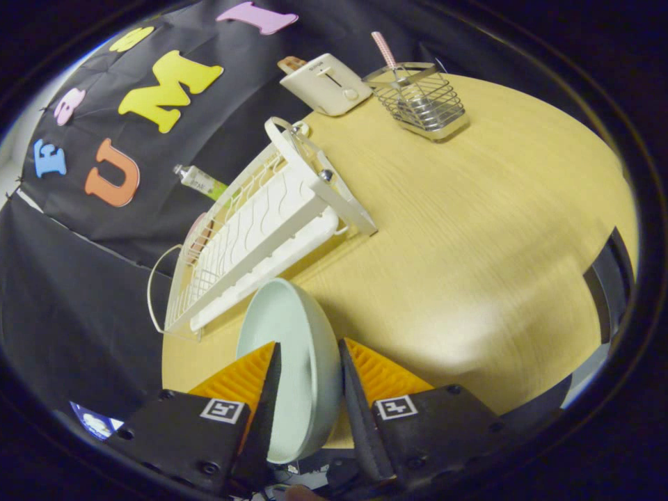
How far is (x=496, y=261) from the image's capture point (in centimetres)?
11.6

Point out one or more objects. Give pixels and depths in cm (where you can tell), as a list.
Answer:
- wire basket [422, 103]
- wooden table [483, 243]: 12.8 cm
- white toaster [327, 84]
- small tube [200, 181]: 47.7 cm
- pale mint plate [293, 348]
- white dish rack [261, 229]

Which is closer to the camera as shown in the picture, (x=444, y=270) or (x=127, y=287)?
(x=444, y=270)

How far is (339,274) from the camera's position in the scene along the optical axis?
19.4cm

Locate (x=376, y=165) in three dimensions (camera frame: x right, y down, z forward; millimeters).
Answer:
(53, -118, 251)

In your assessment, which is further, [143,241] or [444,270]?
[143,241]

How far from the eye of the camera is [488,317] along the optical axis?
0.102 m

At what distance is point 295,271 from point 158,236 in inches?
38.69

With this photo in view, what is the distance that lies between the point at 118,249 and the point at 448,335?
127.5 centimetres

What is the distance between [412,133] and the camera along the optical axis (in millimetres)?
245

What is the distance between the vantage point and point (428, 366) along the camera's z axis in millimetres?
109

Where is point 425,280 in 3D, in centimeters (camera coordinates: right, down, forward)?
(6.3, 2.3, 14.3)

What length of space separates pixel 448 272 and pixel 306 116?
2.503 ft

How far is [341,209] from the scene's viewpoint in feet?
0.527

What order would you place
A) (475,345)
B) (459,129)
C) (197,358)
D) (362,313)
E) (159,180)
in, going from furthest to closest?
1. (159,180)
2. (197,358)
3. (459,129)
4. (362,313)
5. (475,345)

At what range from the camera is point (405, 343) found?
0.127 meters

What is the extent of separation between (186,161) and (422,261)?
0.867m

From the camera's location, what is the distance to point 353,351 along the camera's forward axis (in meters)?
0.117
